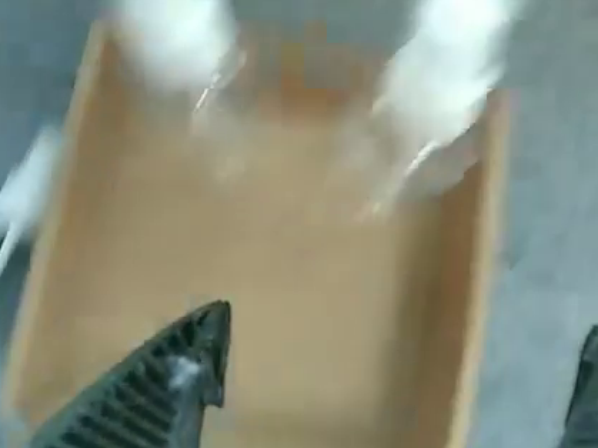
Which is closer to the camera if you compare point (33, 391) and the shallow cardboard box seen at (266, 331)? Point (33, 391).
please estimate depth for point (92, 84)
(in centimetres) 22.2cm.
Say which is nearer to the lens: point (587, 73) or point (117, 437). Point (117, 437).
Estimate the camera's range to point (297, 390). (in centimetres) 25.3cm.
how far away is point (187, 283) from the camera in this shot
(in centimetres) 25.5cm.
